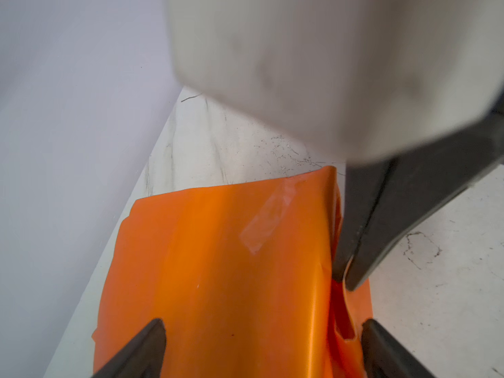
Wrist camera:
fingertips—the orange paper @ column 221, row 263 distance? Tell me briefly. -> Close to 6.0 cm.
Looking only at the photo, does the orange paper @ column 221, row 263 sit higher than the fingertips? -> Yes.
